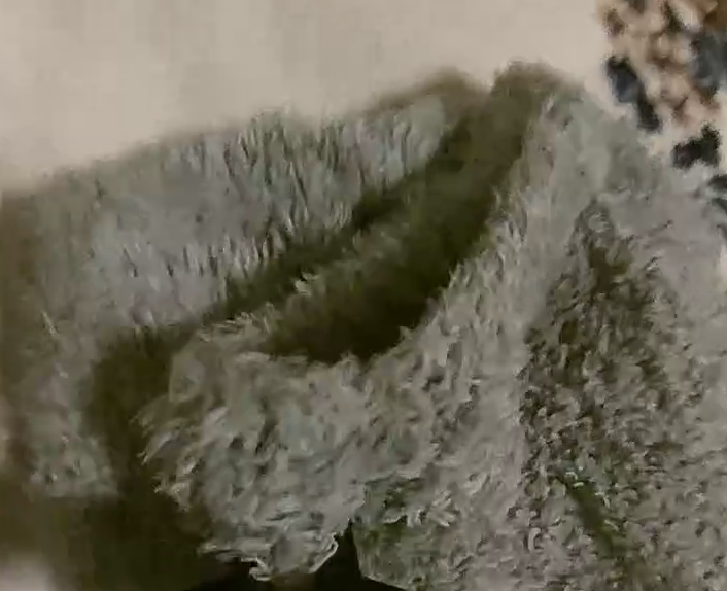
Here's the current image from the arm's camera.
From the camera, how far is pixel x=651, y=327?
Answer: It's 16.3cm away.
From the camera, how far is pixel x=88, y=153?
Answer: It's 16.2cm away.
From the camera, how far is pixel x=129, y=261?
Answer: It's 14.3cm away.
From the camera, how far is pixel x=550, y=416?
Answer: It's 16.3cm away.
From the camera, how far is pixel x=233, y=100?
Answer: It's 16.6cm away.
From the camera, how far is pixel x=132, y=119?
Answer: It's 16.2cm away.
